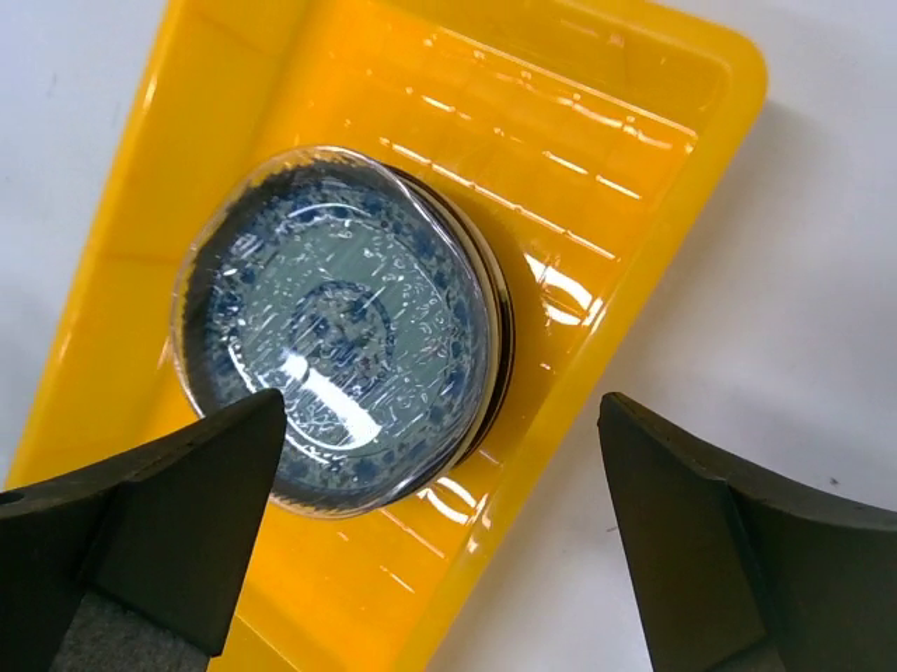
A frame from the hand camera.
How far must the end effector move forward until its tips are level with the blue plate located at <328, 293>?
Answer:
3.6 inches
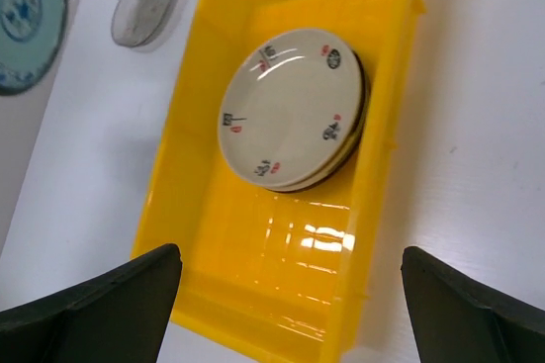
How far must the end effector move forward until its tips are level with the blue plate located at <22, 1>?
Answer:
10.4 inches
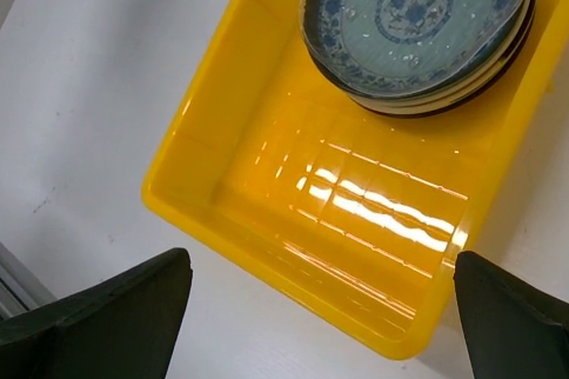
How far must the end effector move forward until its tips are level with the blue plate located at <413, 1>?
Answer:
8.9 inches
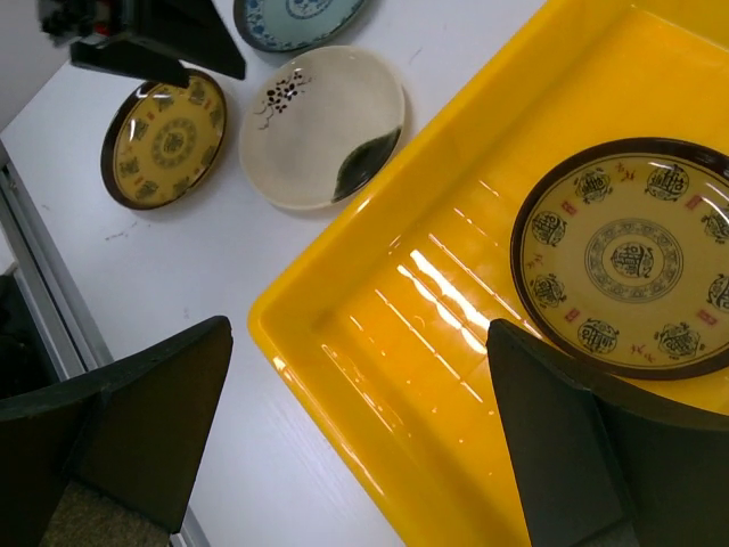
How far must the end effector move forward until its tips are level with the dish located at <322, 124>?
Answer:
10.4 inches
